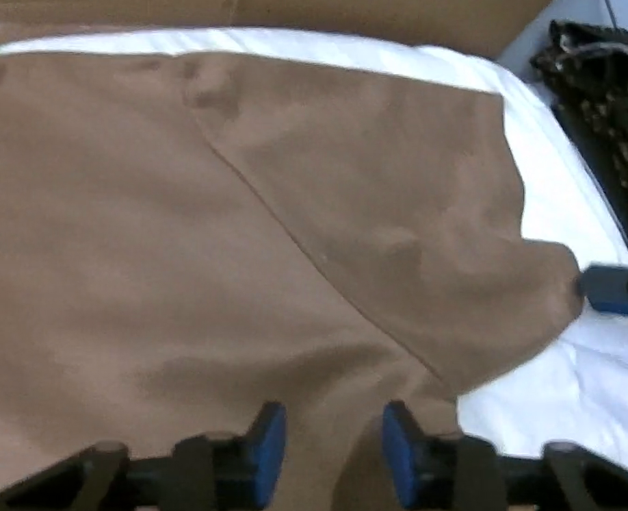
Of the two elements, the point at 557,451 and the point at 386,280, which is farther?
the point at 386,280

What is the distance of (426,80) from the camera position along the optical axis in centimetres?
31.3

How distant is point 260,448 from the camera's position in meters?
0.10

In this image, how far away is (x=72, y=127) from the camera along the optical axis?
20.9 centimetres

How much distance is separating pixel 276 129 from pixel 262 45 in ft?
0.26

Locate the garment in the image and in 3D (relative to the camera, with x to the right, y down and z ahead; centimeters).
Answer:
(133, 236), at (-7.2, -0.8, 19.4)

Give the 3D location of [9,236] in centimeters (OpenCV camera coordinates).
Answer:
(-11.9, -0.9, 17.3)

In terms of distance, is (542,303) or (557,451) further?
(542,303)

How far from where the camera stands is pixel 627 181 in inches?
11.97

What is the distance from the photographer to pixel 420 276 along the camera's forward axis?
233 mm

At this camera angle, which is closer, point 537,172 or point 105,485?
point 105,485

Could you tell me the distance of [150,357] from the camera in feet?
0.56

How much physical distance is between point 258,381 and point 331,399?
0.03 m

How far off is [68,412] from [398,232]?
16.7 cm

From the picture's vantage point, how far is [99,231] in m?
0.19

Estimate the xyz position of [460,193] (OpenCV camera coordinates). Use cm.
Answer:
(8.1, -3.5, 27.3)

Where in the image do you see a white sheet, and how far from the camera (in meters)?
[564,195], 0.310 meters

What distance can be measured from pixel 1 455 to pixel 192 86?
196 mm

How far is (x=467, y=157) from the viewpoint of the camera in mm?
291
